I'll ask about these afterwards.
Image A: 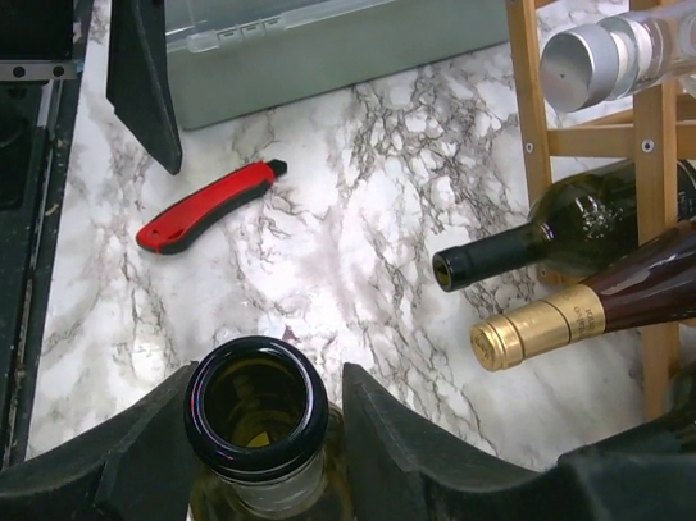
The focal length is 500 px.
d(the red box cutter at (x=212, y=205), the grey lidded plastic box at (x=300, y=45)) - 16.9cm
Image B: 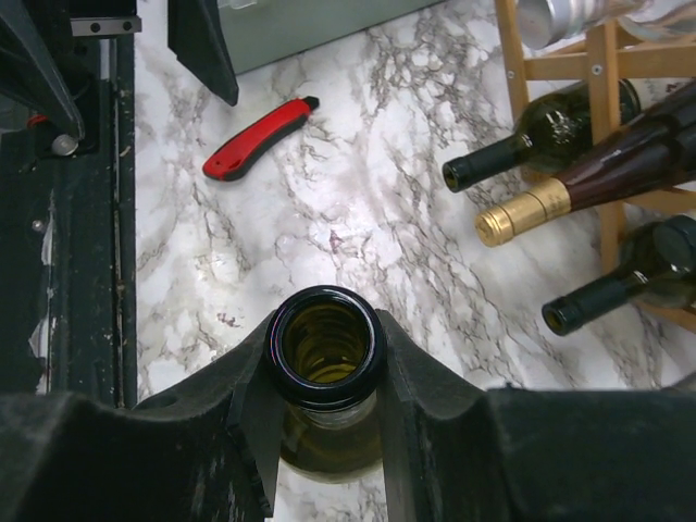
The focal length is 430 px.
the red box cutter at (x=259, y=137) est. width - 3.2cm
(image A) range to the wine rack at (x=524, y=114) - 37.7cm
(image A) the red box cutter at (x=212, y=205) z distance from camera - 45.6cm
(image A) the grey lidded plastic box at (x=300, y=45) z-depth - 45.8cm
